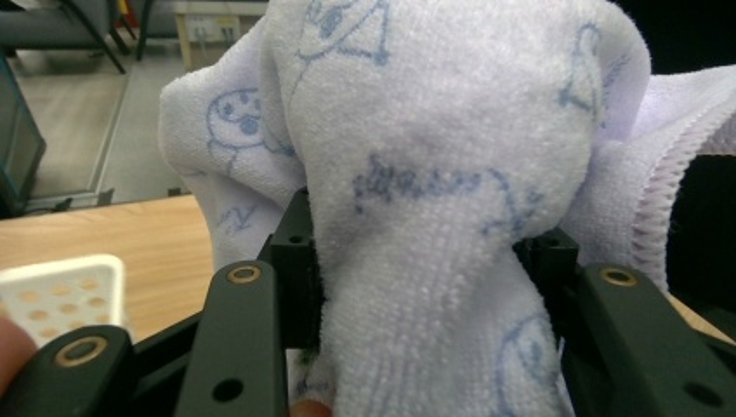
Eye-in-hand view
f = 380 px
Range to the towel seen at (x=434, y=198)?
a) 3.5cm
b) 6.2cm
b
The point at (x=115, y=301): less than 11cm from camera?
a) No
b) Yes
a
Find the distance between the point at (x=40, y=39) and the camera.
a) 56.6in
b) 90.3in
b
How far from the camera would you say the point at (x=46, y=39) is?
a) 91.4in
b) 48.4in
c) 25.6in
a
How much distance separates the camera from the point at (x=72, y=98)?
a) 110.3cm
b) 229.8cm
b
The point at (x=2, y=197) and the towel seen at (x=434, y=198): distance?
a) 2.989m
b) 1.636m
b
